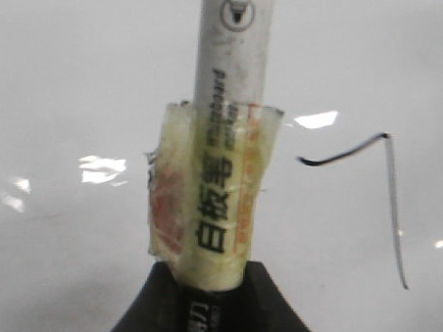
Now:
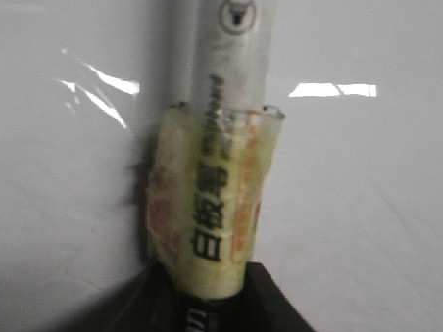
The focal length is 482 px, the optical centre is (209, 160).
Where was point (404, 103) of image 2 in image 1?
hidden
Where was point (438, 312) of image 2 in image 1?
[279, 265]
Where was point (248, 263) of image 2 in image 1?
on the gripper
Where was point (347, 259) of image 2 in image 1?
hidden
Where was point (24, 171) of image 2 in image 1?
out of view
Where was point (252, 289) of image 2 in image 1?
on the gripper
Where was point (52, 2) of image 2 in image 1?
out of view
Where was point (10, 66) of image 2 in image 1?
out of view
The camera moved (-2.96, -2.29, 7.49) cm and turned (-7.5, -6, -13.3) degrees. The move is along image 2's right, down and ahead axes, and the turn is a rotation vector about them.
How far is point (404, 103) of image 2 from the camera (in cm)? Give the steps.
In image 1: hidden, so can't triangulate
Estimated depth ≈ 14.5 cm
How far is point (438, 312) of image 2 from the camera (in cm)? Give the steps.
In image 1: (279, 265)
Lens distortion: small
With the camera's turn undone = (279, 265) rotated by (7.5, 6, 13.3) degrees = (310, 221)
Shift in x = 310 − 438 = -128 px
Pixels from centre = 310 − 209 = 101 px
Depth = (focal length × move right − pixels from centre × move ahead) ÷ shift = (482 × (-2.96) − 101 × 7.49) ÷ (-128) = (-1426.72 − 756.49) ÷ (-128) = -2183.21 ÷ (-128) = 17.1 cm
